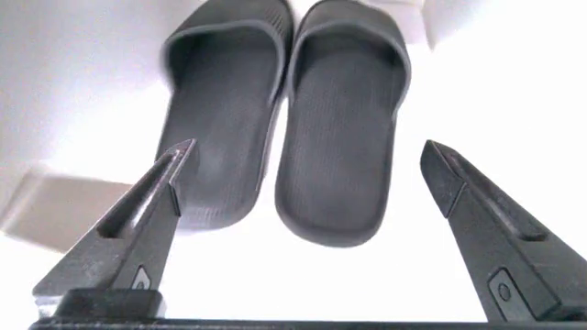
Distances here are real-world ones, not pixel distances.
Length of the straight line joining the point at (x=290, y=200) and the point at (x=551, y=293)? The point at (x=290, y=200) and the point at (x=551, y=293) are 5.1 inches apart.
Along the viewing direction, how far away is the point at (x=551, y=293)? The estimated depth of the point at (x=551, y=293) from the camera is 2.5 inches.
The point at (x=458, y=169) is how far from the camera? Measured from the camera, the point at (x=458, y=169) is 4.0 inches away.
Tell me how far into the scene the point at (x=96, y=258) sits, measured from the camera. From the lens, the point at (x=96, y=258) is about 2.6 inches away.
